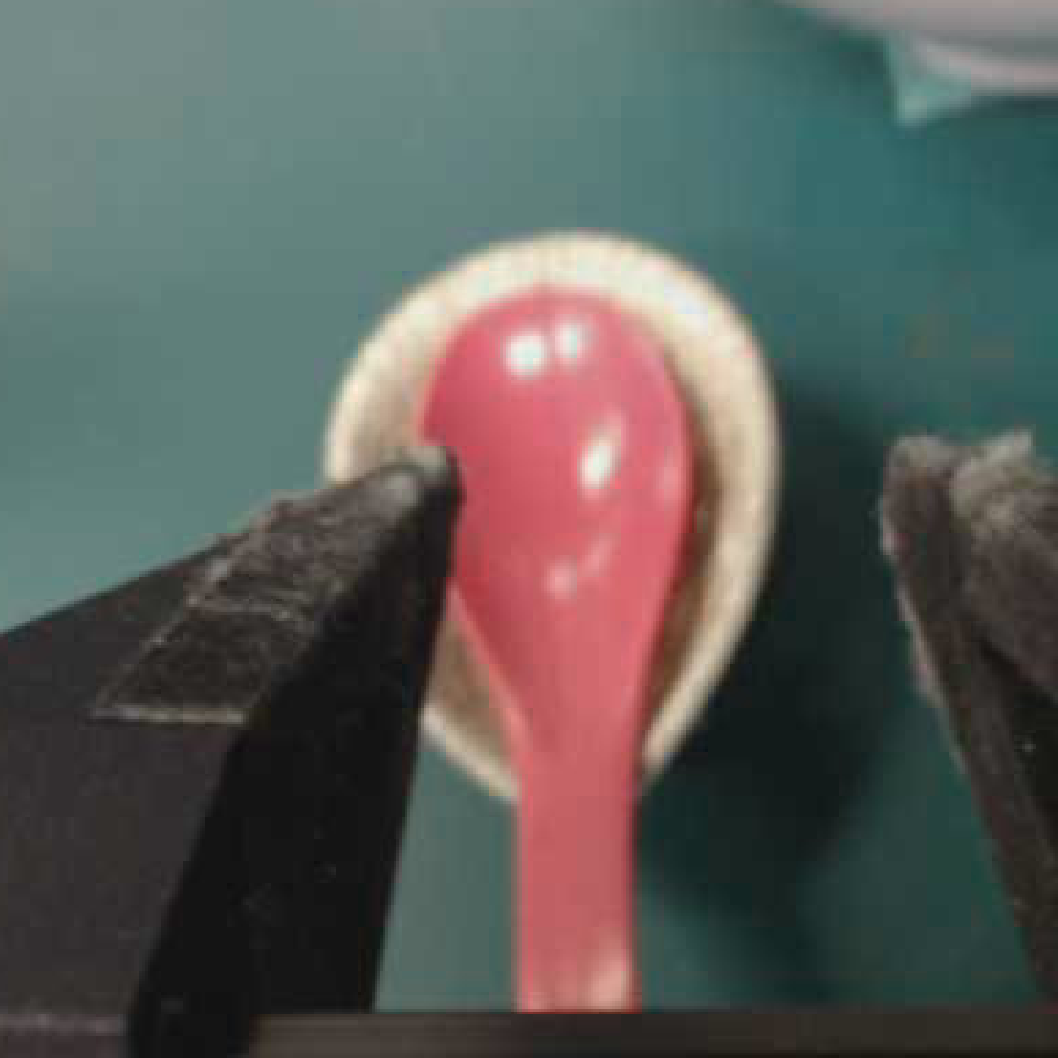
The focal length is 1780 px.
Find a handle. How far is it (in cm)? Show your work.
Location: (572, 785)
Edge pixels: (518, 872), (632, 872)
Apparent size = 632 - 518 = 114 px
Physical size ~ 1.3 cm
Distance = focal length * physical size / apparent size = 1780 * 1.3 / 114 = 20.3 cm
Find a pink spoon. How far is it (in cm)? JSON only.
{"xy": [556, 408], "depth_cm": 25.6}
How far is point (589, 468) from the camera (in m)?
0.25
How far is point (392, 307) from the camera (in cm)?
30.4
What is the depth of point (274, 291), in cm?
31.3
